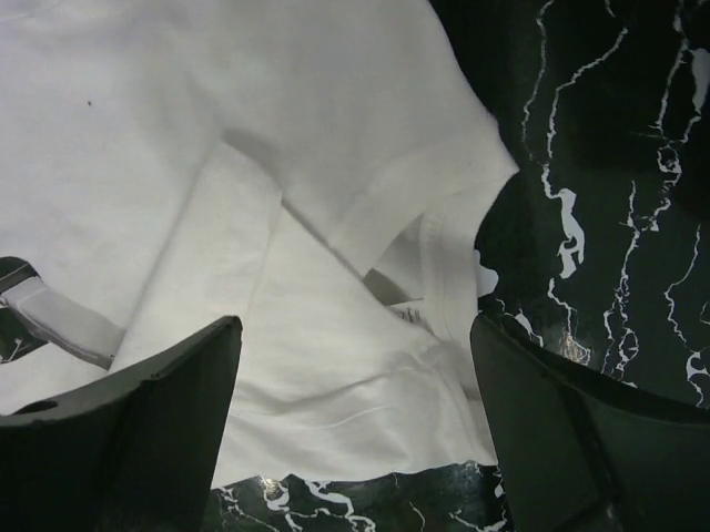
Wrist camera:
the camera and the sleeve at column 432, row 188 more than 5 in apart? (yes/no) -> yes
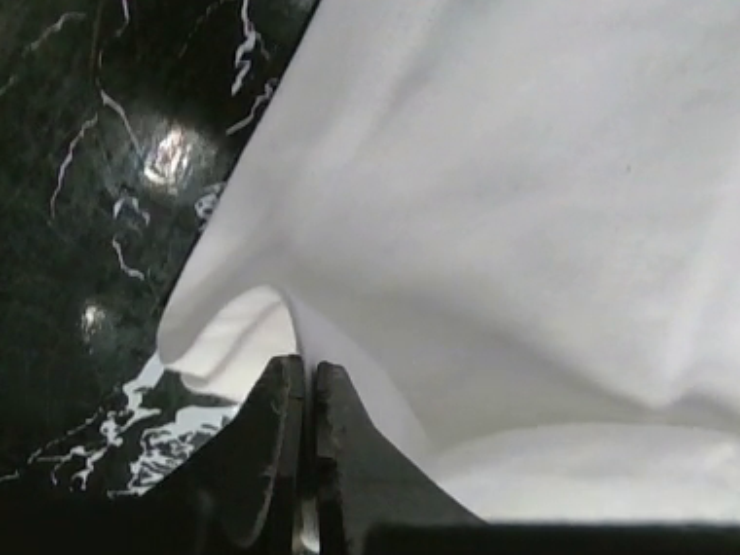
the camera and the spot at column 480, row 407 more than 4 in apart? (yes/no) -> yes
